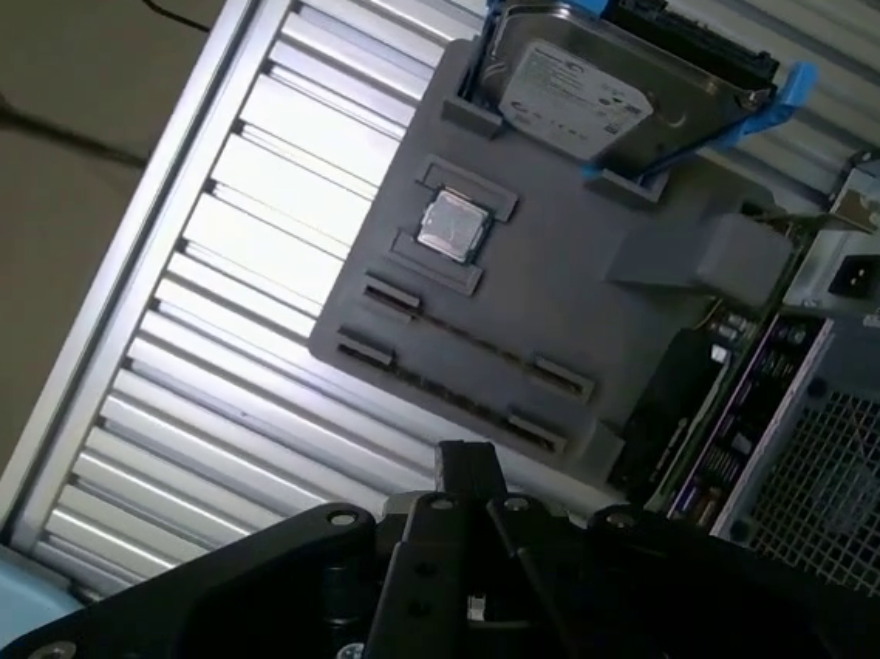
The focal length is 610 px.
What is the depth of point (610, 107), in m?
0.264
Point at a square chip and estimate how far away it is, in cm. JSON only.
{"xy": [453, 225], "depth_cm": 34.5}
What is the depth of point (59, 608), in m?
0.344
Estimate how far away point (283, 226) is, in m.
0.366
